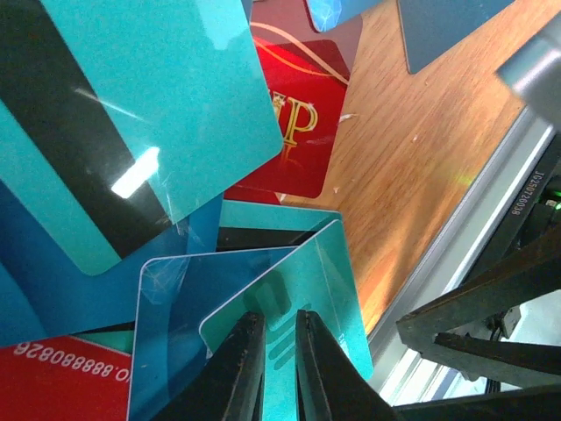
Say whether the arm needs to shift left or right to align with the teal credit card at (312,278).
Right, that's it.
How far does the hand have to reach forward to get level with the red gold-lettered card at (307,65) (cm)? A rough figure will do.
About 3 cm.
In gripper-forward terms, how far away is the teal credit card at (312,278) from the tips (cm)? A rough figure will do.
Close to 2 cm.
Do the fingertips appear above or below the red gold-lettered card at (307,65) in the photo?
In the photo, the fingertips are below the red gold-lettered card at (307,65).
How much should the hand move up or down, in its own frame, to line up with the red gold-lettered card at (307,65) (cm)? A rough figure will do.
Move the gripper 7 cm up.
